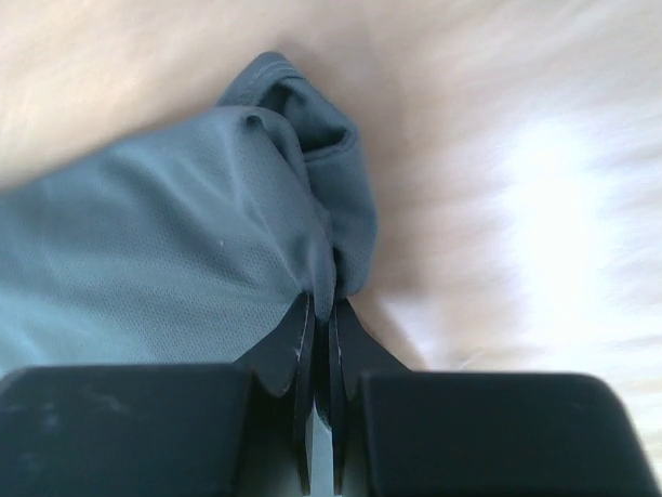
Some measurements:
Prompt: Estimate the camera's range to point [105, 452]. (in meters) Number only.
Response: 0.031

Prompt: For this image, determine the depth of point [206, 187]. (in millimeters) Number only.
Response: 139

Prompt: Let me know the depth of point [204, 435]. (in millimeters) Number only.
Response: 31

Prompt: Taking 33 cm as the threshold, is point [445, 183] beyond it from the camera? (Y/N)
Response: N

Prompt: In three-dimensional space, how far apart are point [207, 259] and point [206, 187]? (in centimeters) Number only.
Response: 2.5

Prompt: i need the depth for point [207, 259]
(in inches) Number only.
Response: 5.8

